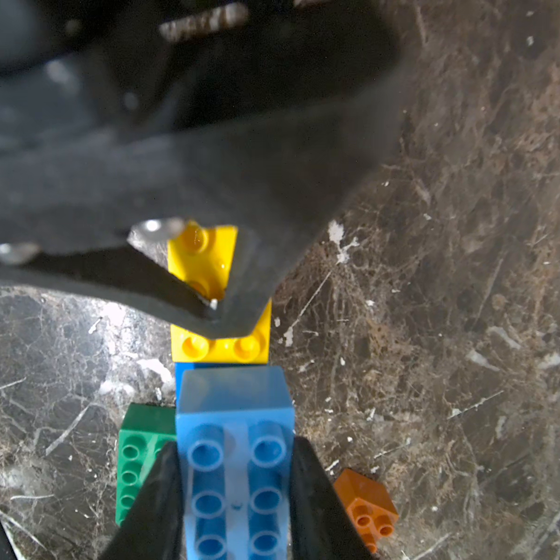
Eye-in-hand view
**Suppose the green brick near (148, 426) and the yellow brick near (200, 251) were shifted, keeping their distances from the camera, so it looked straight through both. Which would be in front, the yellow brick near (200, 251) or the green brick near (148, 426)? Return JSON.**
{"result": "the yellow brick"}

**Suppose the blue brick near (234, 421) leans over sideways onto the green brick near (148, 426). Which side of the blue brick near (234, 421) should be propped, left or right, camera's view? Return JSON.**
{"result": "left"}

**If a sheet were pulled sideways across the picture so it covered the blue brick near (234, 421) before the green brick near (148, 426), which side would it come from, left or right? Return JSON.**
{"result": "right"}

**For an observer way out past the green brick near (148, 426) and the blue brick near (234, 421), facing the camera, which would be the background object, the blue brick near (234, 421) or the green brick near (148, 426)? Return JSON.**
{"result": "the blue brick"}

